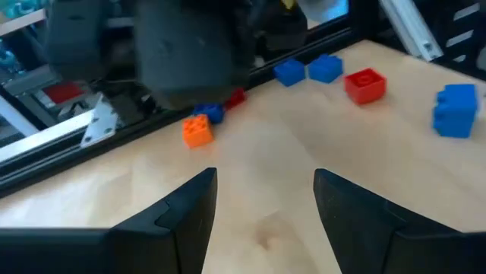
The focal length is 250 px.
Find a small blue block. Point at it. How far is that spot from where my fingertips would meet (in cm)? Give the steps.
Where the fingertips would meet: at (267, 182), depth ≈ 11.0 cm
Small blue block: at (289, 71), depth ≈ 32.8 cm
Ahead = object depth - fingertip depth = 32.8 - 11.0 = 21.8 cm
Right of the fingertips ≈ 5.0 cm
Down from the fingertips ≈ -11.0 cm
Distance = √(ahead² + right² + down²) = √(21.8² + 5.0² + (-11.0)²) = 24.9 cm
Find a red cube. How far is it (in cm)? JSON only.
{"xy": [365, 84], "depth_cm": 25.6}
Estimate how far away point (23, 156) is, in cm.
37.0
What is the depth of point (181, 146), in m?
0.305
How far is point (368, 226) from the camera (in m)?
0.067
